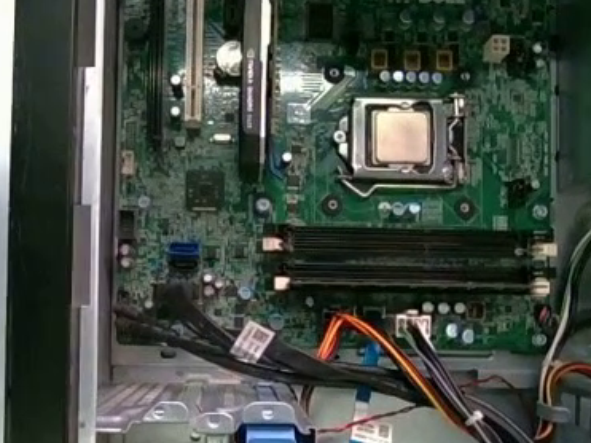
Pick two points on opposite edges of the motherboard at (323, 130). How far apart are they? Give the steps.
True size ≈ 24.4 cm
Edge pixels: (119, 125), (551, 137)
Apparent size = sqrt((551 - 119)^2 + (137 - 125)^2) = 432 px
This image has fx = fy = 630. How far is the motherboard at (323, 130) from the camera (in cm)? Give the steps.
Distance from the camera = focal length * true size / apparent size = 630 * 24.4 / 432 = 35.6 cm
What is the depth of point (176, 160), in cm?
35.1
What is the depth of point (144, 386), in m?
0.328
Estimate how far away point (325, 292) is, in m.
0.349
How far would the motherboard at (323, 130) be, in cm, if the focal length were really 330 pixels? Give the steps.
Distance from the camera = focal length * true size / apparent size = 330 * 24.4 / 432 = 18.6 cm
